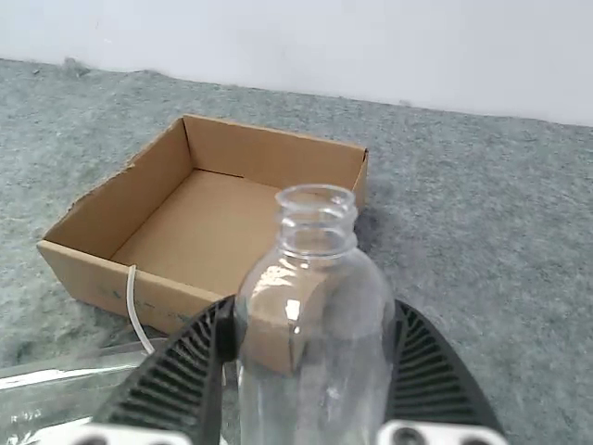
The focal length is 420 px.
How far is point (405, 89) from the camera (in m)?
0.432
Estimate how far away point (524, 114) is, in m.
0.416
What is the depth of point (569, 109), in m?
0.401
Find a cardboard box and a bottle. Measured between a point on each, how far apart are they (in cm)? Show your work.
Cardboard box: at (188, 212), depth: about 32.3 cm
Bottle: at (316, 303), depth: about 10.7 cm
Gap across the image: about 9.8 cm
Depth gap = 32.3 - 10.7 = 21.6 cm
Distance = sqrt(gap across the image^2 + depth gap^2) = sqrt(9.8^2 + 21.6^2) = 23.7 cm
